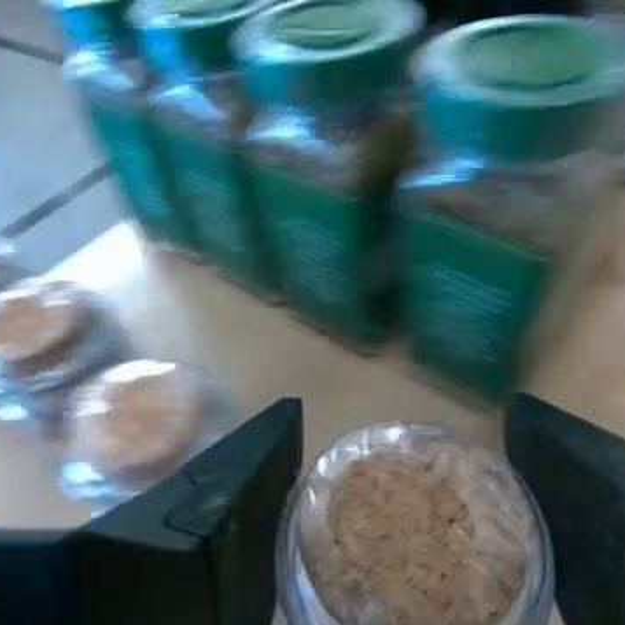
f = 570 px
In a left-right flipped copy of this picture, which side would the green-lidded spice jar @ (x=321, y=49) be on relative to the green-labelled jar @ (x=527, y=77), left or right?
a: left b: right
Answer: b: right
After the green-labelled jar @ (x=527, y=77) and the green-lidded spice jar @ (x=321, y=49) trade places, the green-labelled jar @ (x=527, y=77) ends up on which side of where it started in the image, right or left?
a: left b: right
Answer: a: left
